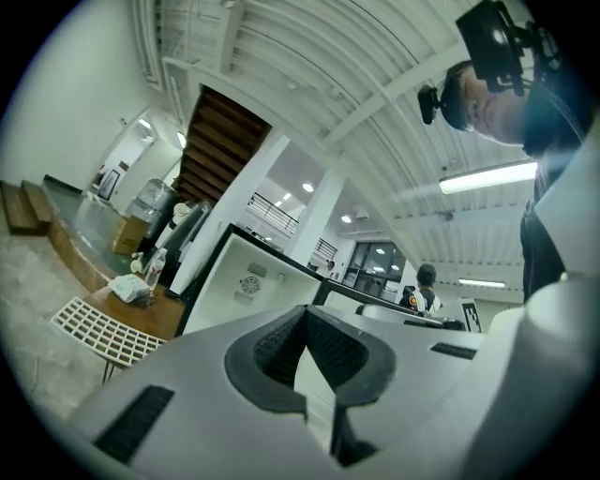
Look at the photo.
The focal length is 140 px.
### Tell me if the spot at pixel (329, 178) is farther away than the spot at pixel (213, 311).
yes

### What's the distance to the spot at pixel (413, 191) from the camera position?
approximately 1.73 m

### Depth of the spot at pixel (221, 153) from the viewer?
approximately 2.02 m

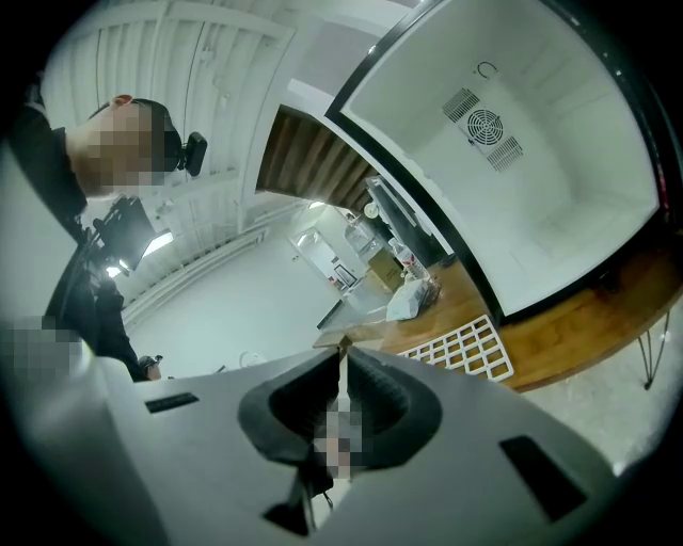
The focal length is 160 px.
### Tell me if the spot at pixel (314, 154) is farther away than the spot at pixel (248, 159).
yes

### What's the distance to the spot at pixel (359, 310) from the camera position?
approximately 2.38 m

### Depth of the spot at pixel (237, 271) from the viewer?
approximately 2.75 m

